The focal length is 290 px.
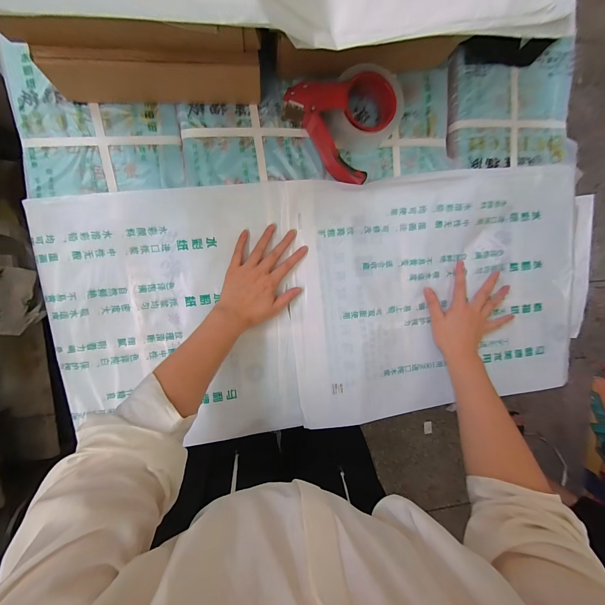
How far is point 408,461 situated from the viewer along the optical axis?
1342 mm

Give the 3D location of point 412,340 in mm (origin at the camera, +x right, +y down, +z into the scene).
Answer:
(194, 66, 510)

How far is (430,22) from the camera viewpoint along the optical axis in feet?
0.992

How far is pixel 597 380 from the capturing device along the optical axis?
1431 millimetres

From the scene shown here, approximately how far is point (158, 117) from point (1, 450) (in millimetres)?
1110

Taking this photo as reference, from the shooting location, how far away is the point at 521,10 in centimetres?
30.1

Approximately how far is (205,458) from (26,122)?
22.17 inches

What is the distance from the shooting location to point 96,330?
1.447 ft

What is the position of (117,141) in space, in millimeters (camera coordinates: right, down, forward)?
(-268, -233, 421)

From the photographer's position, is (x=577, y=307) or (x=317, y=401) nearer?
(x=317, y=401)

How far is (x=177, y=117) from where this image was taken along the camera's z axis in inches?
17.06

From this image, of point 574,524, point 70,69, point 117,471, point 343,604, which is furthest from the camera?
point 70,69

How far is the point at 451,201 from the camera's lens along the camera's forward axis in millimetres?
478

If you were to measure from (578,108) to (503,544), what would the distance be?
2164mm

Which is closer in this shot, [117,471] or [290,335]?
[117,471]

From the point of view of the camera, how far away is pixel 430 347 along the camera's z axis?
0.513 metres

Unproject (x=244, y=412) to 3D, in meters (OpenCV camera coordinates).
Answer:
(-0.095, 0.180, 0.474)

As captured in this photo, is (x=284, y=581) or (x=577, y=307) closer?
(x=284, y=581)

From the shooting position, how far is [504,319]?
1.666 ft

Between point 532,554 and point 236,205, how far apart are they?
20.67 inches

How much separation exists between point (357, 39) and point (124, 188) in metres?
0.360

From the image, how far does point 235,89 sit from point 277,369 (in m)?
0.432

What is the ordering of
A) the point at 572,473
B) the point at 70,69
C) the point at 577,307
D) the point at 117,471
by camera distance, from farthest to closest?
1. the point at 572,473
2. the point at 577,307
3. the point at 70,69
4. the point at 117,471
